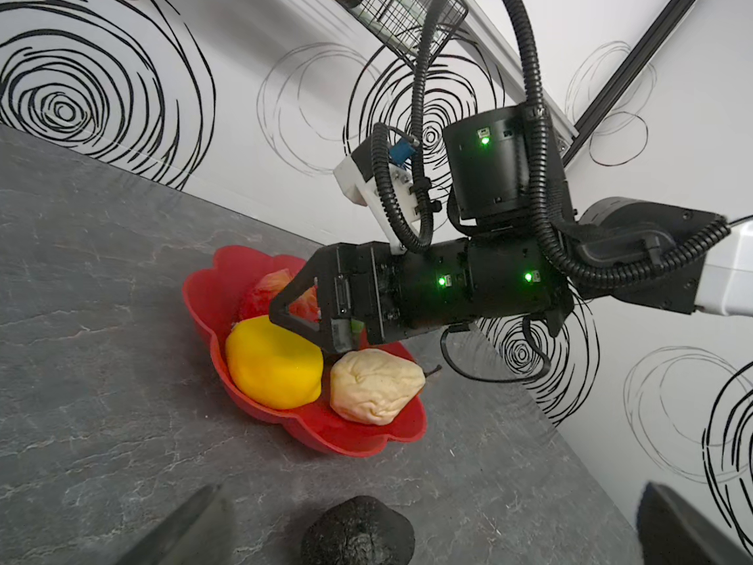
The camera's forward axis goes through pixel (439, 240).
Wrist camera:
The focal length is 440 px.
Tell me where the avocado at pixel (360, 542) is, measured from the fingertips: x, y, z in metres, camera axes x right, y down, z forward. -0.047, 0.118, 0.180
